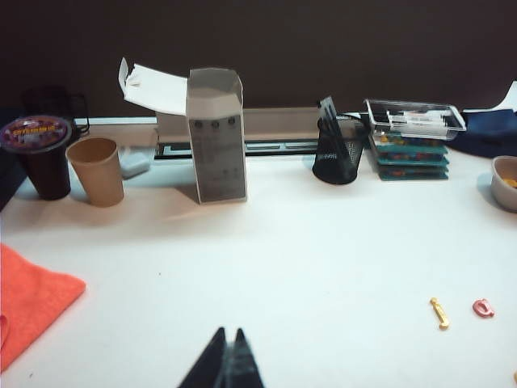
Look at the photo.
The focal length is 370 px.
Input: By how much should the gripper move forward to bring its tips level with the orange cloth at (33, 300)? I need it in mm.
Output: 255 millimetres in the pointing direction.
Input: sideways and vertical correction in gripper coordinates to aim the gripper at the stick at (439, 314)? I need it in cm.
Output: In the gripper frame, pointing the fingers straight at the stick at (439, 314) calls for a shift of 22.3 centimetres right and 27.4 centimetres down.
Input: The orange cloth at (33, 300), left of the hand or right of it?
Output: I'm going with left.
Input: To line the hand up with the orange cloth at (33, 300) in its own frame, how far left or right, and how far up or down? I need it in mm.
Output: Move the gripper 269 millimetres left and 242 millimetres down.
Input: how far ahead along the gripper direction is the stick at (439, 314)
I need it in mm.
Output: About 268 millimetres.
